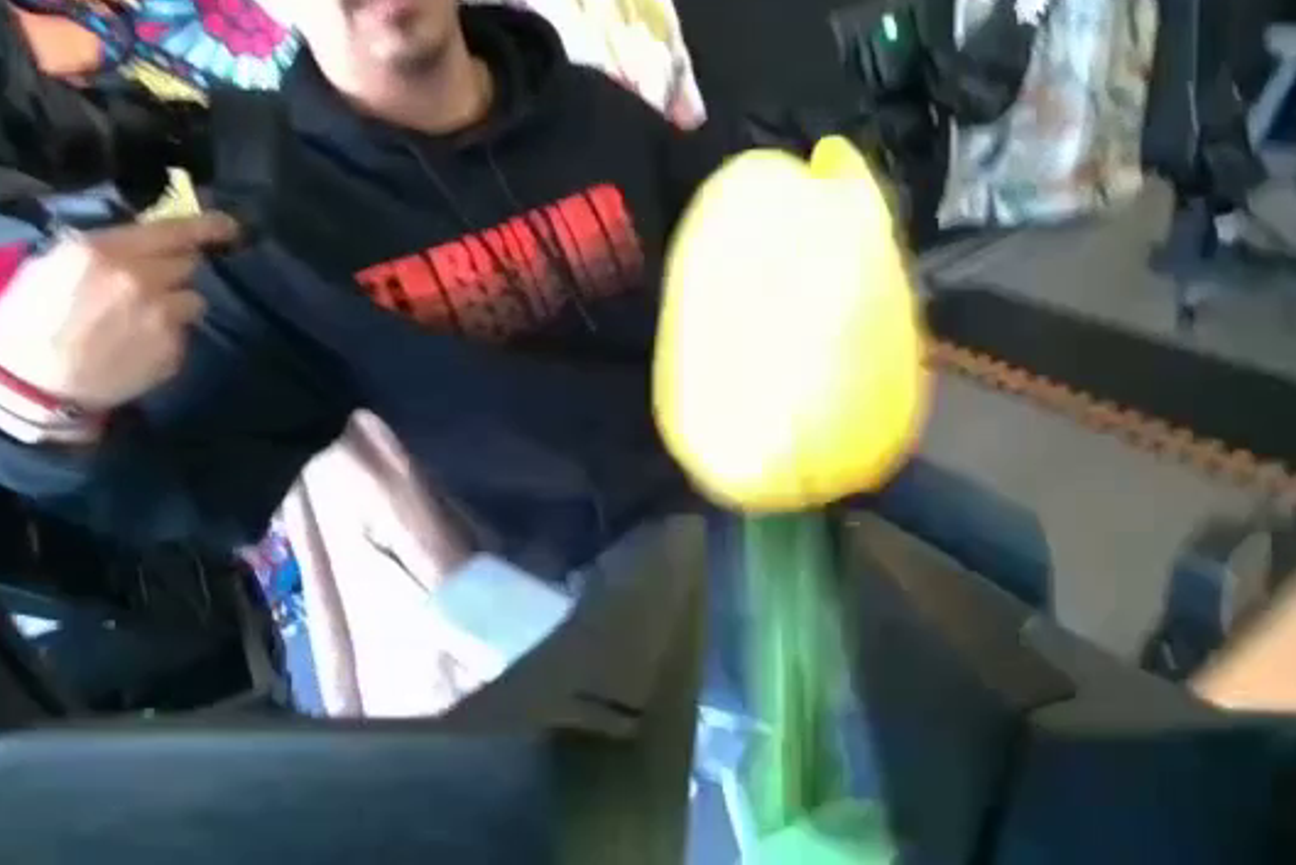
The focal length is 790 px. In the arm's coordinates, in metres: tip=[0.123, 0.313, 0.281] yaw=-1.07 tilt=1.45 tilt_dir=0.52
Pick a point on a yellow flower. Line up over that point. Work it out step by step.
Yellow flower: pixel (792, 327)
Where the gripper would land: (757, 553)
Error right in the picture ≈ 0.010 m
Error up in the picture ≈ 0.015 m
Picture right, in the arm's axes = (cos(yaw), sin(yaw)) = (cos(-1.07), sin(-1.07)) = (0.480, -0.877)
Picture up, in the arm's axes = (-sin(yaw), cos(yaw)) = (0.877, 0.480)
Move = error right × picture right + error up × picture up = 0.010 × (0.480, -0.877) + 0.015 × (0.877, 0.480) = (0.018, -0.002) m
New position = tip + move = (0.123, 0.313) + (0.018, -0.002) = (0.141, 0.311) m
Length of the move = √(0.018² + (-0.002)²) = 0.018 m
Lined up to begin with (within 0.02 m)? 0.018 < 0.02, so yes
